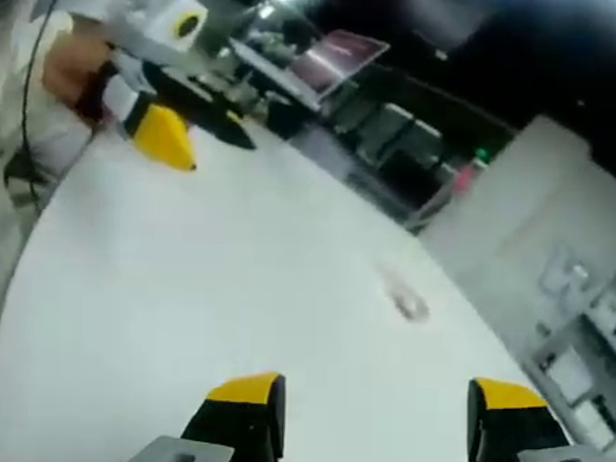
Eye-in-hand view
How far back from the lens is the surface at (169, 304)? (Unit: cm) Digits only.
16.7

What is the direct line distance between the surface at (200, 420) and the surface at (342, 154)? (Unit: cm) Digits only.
251.7

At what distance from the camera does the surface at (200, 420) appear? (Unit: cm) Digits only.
7.2

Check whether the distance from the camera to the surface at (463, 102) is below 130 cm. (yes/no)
No.

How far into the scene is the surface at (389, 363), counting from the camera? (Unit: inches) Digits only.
11.2

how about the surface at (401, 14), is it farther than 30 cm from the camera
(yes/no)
Yes.

